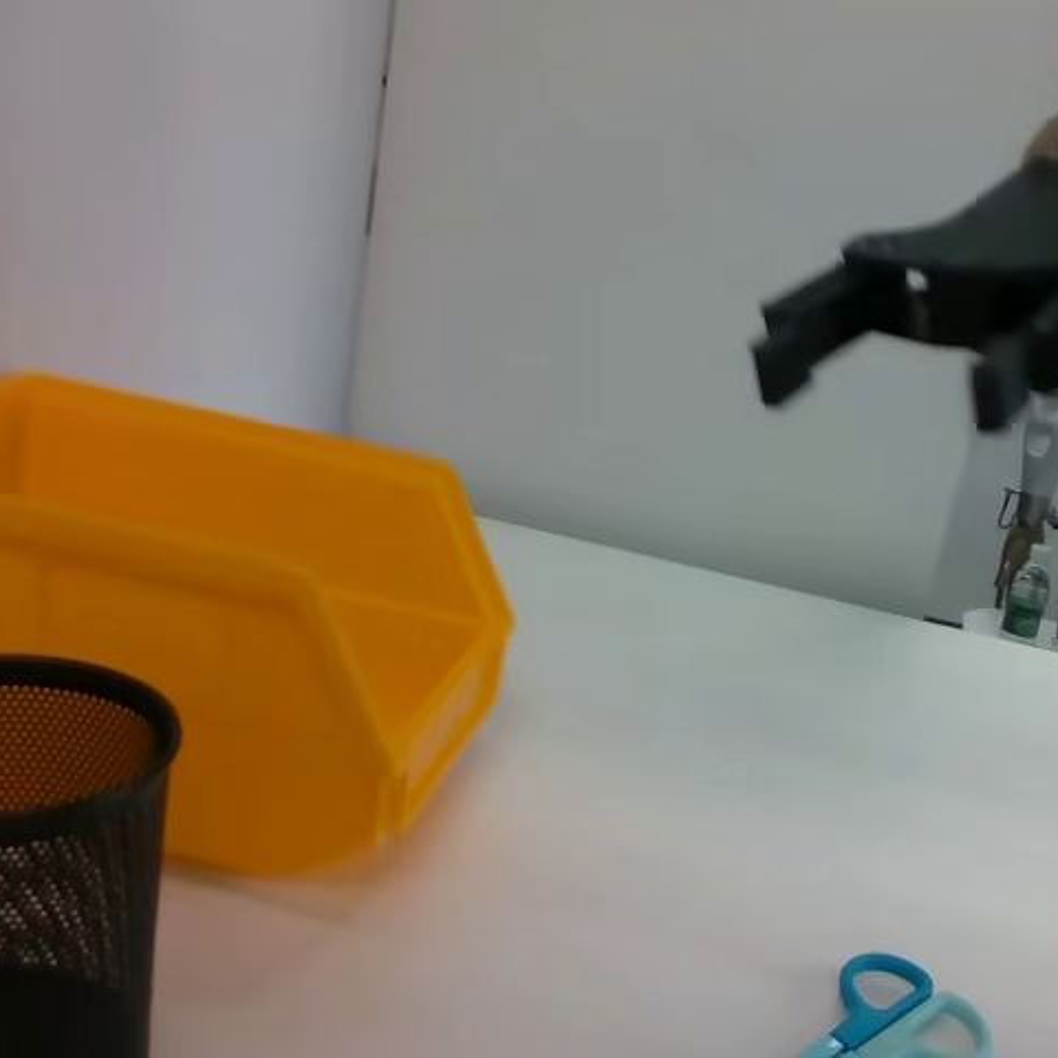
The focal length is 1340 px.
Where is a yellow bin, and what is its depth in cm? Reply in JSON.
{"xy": [294, 583], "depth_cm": 40.4}
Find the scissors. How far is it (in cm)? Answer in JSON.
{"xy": [867, 1019], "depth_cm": 42.9}
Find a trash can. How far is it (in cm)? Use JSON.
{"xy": [84, 739], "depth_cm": 36.0}
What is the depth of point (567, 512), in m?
0.864
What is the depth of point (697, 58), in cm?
76.7
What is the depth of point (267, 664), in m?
0.417
